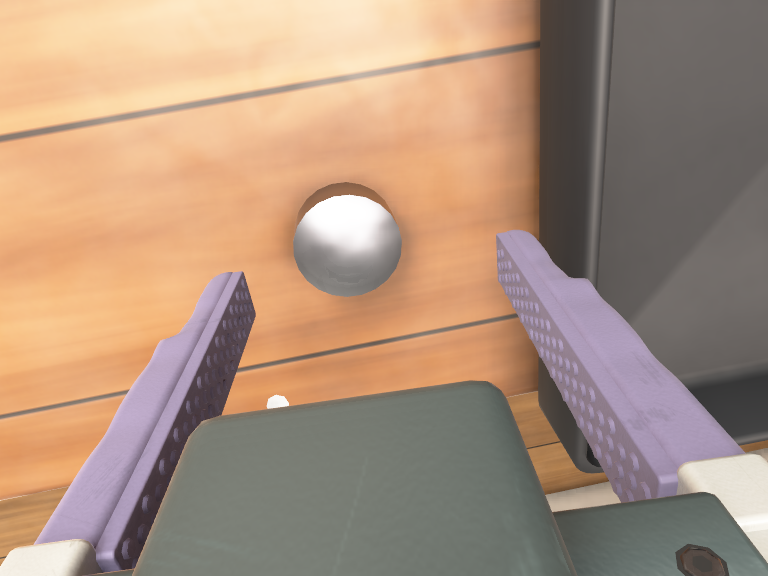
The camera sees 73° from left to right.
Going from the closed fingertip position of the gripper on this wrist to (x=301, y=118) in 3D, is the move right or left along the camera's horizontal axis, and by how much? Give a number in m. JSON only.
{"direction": "left", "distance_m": 0.026}

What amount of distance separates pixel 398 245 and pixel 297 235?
0.037 meters

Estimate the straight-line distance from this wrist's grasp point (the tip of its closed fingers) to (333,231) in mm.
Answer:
25

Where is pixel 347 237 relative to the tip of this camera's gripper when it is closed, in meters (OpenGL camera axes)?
(-0.009, 0.014, -0.015)

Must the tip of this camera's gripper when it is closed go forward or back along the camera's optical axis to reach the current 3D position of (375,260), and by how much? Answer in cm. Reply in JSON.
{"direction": "forward", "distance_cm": 2.0}

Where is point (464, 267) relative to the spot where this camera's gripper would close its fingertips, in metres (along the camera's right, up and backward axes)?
(0.038, 0.004, -0.050)

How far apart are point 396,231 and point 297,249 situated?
3.7 centimetres

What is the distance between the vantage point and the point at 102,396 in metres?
0.225

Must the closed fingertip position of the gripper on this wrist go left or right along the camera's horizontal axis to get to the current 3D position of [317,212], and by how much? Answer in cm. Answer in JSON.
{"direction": "left", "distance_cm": 2.0}

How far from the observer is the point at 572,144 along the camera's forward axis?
6.53 inches

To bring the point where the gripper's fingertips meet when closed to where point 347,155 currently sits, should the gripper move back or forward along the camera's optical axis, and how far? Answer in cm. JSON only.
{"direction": "forward", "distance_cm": 2.4}

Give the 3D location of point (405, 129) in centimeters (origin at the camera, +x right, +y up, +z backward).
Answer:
(0.8, 5.9, -19.1)

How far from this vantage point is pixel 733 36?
183 millimetres

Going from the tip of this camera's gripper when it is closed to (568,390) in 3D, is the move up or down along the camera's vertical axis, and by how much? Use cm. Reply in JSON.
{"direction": "down", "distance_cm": 2.7}

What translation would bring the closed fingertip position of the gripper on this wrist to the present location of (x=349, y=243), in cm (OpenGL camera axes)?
(-0.9, 1.2, -1.6)

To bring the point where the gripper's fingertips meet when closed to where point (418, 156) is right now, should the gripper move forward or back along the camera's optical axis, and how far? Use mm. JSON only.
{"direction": "forward", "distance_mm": 28}

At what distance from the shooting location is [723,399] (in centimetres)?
24.1

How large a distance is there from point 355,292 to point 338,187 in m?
0.040

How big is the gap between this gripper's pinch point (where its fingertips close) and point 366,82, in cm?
7.0

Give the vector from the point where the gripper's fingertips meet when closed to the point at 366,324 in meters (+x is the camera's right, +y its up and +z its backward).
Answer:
(-0.004, -0.020, -0.057)
